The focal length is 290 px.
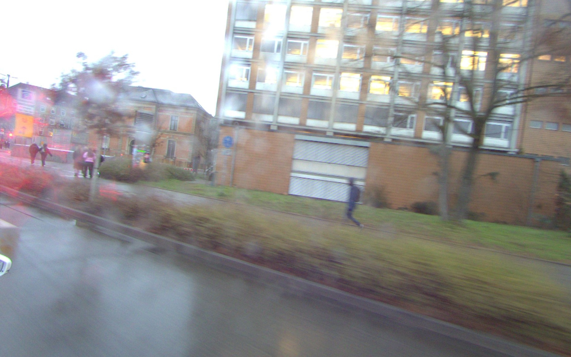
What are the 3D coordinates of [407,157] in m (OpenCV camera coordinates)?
(8.99, -2.09, 21.91)

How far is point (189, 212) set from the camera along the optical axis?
647cm

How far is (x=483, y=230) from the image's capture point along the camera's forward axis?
11.8m

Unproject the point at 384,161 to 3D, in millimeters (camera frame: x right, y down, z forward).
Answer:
(7352, -1774, 22205)

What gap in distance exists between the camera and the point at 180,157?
4971 centimetres

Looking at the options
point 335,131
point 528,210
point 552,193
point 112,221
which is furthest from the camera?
point 335,131

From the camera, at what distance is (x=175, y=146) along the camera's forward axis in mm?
55507

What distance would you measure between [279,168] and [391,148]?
8.68 m

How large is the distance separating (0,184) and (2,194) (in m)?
0.45

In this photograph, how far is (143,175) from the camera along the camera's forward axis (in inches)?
678

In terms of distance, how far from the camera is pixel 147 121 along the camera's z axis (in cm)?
1791

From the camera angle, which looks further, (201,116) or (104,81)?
(201,116)

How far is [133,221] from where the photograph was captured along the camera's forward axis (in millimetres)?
7449

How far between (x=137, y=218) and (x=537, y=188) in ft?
82.1

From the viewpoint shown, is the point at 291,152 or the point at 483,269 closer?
the point at 483,269

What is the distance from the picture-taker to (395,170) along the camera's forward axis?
22.1 meters

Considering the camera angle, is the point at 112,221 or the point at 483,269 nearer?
the point at 483,269

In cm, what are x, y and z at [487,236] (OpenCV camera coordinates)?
(731, 175, 1069)

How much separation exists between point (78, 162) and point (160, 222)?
46.1ft

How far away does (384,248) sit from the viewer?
15.4 ft

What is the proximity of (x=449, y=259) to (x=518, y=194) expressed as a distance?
21.3 m

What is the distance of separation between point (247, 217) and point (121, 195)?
4820mm

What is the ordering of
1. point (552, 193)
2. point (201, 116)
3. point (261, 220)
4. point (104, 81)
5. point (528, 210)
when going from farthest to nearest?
point (201, 116) > point (528, 210) > point (552, 193) > point (104, 81) > point (261, 220)
